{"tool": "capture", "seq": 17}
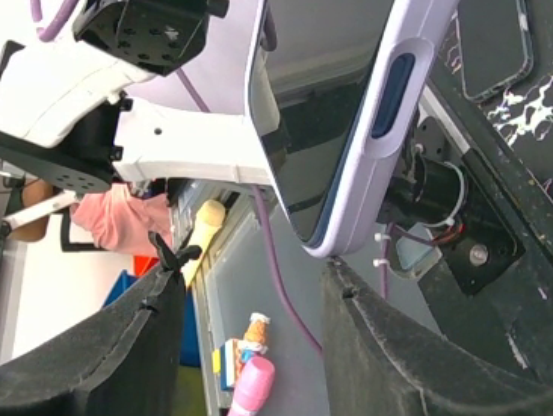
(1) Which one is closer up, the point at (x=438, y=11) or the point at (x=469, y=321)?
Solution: The point at (x=438, y=11)
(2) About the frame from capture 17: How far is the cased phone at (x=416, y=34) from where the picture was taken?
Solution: Roughly 4.1 in
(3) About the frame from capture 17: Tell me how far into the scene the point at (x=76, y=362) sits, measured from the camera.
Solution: Roughly 3.2 in
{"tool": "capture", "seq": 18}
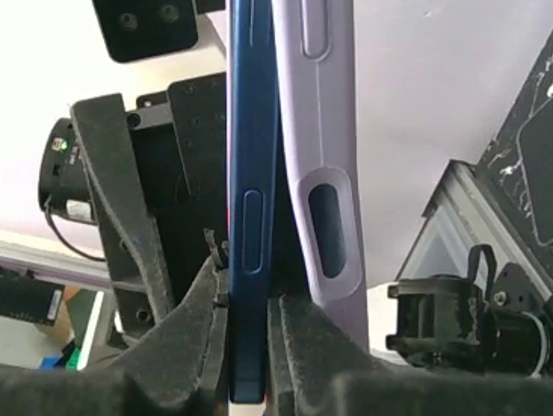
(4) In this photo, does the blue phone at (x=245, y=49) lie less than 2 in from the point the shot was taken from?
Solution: No
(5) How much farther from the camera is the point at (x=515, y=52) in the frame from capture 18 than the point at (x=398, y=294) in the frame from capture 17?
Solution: 3.9 in
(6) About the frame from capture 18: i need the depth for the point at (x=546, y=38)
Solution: Roughly 26.4 in
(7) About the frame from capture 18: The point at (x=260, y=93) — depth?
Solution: Roughly 3.7 in
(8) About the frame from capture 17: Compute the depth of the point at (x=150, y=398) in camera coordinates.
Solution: Roughly 4.0 in
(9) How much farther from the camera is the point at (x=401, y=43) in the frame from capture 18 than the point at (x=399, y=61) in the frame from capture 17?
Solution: 24.0 in
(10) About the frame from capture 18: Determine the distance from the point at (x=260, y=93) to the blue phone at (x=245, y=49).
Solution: Roughly 0.3 in
